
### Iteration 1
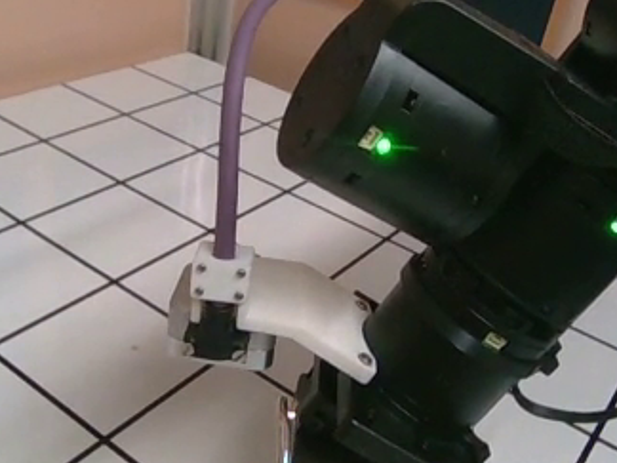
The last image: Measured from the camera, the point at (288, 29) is 91.2 centimetres away.

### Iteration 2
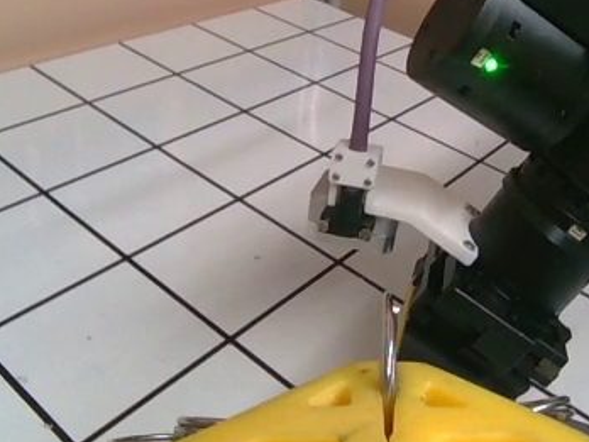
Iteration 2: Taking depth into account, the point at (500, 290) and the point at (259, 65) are 49.9 centimetres apart.
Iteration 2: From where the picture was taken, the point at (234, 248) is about 47.6 centimetres away.
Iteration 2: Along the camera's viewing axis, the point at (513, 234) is 26.9 centimetres out.
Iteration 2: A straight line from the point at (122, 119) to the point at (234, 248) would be 20.0 centimetres long.
